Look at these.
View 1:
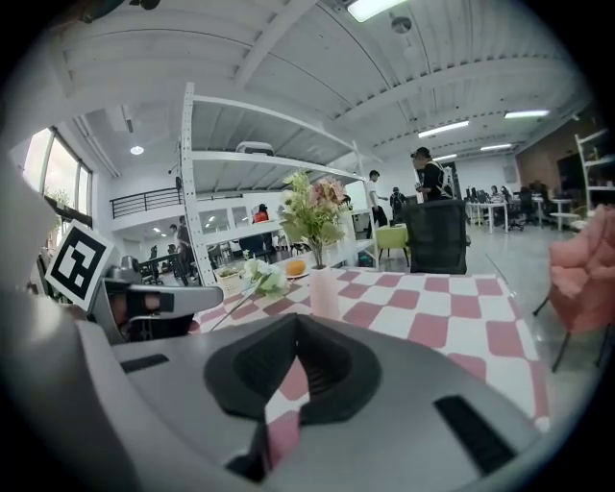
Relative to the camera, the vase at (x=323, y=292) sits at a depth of 0.26 metres.
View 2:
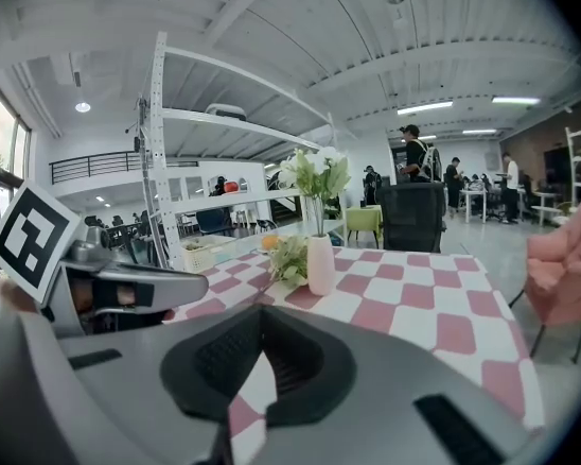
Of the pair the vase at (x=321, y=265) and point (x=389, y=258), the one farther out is point (x=389, y=258).
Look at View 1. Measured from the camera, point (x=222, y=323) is 0.35 metres away.
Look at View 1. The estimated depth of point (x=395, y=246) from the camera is 2.15 metres.
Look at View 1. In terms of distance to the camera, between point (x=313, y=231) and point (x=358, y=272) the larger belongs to point (x=358, y=272).
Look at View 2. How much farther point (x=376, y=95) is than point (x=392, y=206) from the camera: 1.34 metres.
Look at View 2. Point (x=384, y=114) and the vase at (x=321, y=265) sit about 4.85 metres from each other.
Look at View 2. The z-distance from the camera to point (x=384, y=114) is 3.28 metres.
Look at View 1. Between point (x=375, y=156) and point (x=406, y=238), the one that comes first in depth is point (x=406, y=238).
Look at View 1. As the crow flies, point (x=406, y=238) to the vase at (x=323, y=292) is 2.36 metres.
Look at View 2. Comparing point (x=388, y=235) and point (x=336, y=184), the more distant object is point (x=388, y=235).
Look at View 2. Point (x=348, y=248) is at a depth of 0.58 metres.
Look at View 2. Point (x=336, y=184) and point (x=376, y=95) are 3.88 metres apart.
